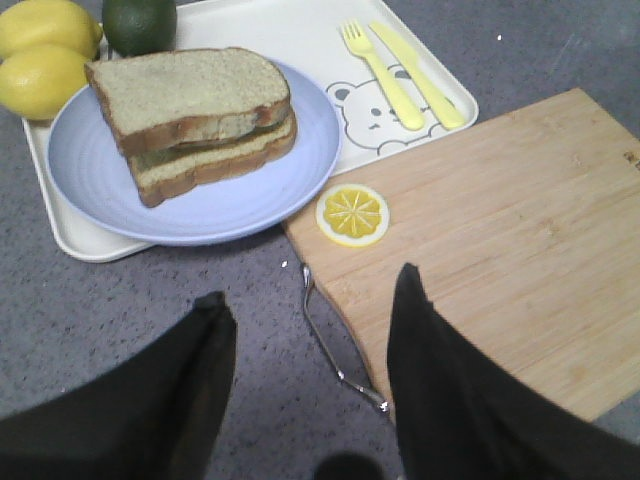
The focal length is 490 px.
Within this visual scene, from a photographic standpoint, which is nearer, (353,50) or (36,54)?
(36,54)

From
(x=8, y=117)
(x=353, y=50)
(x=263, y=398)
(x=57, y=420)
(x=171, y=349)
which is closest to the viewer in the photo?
(x=57, y=420)

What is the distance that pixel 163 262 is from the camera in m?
0.36

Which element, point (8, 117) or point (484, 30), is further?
point (484, 30)

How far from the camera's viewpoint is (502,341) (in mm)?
328

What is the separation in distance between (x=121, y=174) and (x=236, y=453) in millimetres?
223

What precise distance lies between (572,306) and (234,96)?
28.6cm

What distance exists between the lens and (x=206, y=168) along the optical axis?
0.37 meters

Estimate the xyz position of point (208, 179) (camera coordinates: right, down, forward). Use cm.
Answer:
(-8.6, -2.9, 37.6)

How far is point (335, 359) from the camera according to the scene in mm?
329

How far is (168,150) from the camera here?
0.37 m

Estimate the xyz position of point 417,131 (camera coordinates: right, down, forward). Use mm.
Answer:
(89, -79, 451)

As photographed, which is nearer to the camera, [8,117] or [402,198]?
[402,198]

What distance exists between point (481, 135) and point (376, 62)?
0.432 feet

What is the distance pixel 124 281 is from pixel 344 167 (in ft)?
0.65

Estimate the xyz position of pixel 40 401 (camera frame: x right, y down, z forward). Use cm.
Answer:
(-17.3, 11.3, 30.4)

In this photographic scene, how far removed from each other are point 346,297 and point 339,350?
1.40 inches

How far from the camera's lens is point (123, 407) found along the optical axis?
70mm

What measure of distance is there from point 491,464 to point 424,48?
48.8cm

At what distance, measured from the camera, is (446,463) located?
0.09 metres

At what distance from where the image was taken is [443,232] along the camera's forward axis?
1.230 ft

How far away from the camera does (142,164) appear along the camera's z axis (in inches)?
14.33

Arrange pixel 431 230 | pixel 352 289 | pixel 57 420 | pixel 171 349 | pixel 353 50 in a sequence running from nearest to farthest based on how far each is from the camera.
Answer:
1. pixel 57 420
2. pixel 171 349
3. pixel 352 289
4. pixel 431 230
5. pixel 353 50
